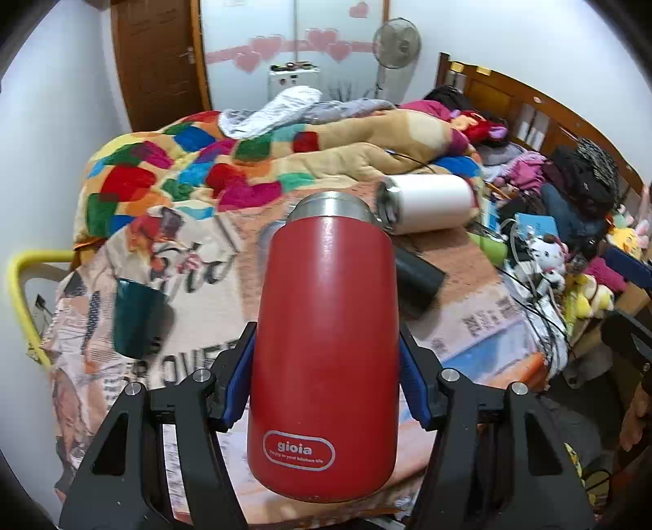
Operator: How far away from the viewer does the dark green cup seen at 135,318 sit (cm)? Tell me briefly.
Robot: Roughly 21.4 centimeters from the viewpoint.
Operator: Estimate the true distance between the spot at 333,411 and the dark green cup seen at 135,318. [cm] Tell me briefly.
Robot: Around 26.2 centimeters, point to point.
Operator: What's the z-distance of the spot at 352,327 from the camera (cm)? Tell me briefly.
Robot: The camera is 7.9 centimeters from the spot at 352,327.
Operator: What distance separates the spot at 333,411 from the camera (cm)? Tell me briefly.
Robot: It's 6.7 centimeters away.
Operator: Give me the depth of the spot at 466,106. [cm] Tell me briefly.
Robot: It's roughly 95.6 centimeters from the lens.
